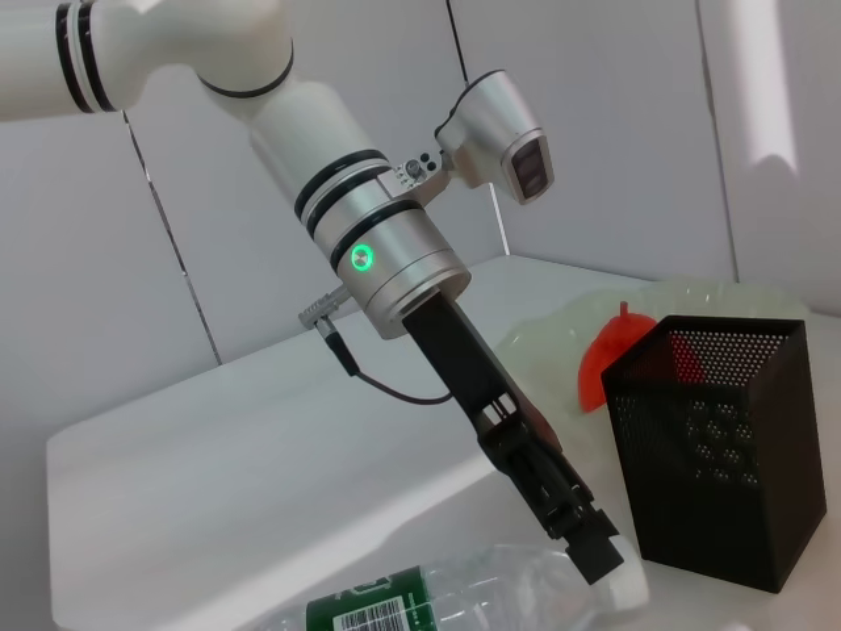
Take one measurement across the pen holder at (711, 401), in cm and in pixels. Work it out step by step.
Actual size ≈ 13.2 cm
Edges: (699, 316), (731, 581)
Size in the image = √((731 - 699)² + (581 - 316)²) = 267 px
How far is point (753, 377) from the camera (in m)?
0.343
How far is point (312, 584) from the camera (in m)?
0.481
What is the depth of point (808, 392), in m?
0.388
